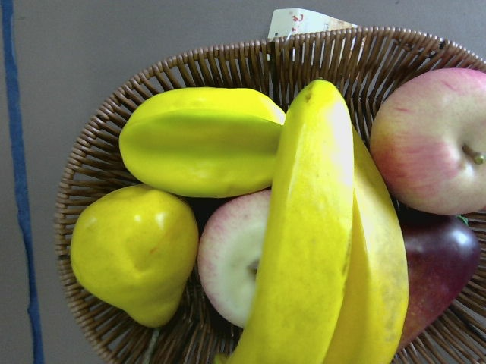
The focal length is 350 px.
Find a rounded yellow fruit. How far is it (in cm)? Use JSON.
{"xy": [135, 236], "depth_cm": 17.8}
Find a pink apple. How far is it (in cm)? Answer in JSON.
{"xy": [427, 138], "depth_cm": 17.8}
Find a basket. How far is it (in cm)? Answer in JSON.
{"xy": [367, 61], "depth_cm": 22.9}
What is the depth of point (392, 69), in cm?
23.2
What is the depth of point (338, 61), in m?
0.23
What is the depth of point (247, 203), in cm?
19.0
